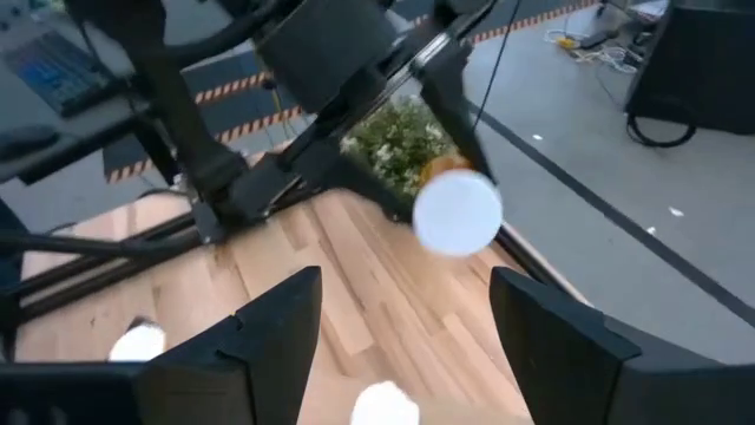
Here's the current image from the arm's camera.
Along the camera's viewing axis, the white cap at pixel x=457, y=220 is 20.2 cm out.
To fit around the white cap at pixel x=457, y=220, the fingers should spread 4.6 cm.
